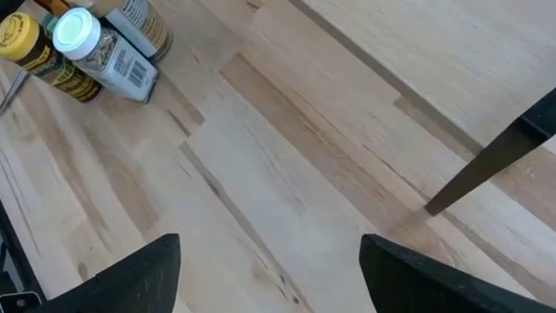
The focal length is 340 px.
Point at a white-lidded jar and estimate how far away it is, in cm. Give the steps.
Position in the image: (102, 53)
Edges: (91, 75), (120, 36)
Size in pixels = √((120 − 91)² + (75 − 36)²) = 49 px
True size ≈ 4.8 cm
Distance from the camera = focal length × true size ÷ size in pixels = 340 × 4.8 ÷ 49 = 33.3 cm
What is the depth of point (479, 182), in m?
0.165
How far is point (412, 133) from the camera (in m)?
0.288
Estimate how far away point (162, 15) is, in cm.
41.4
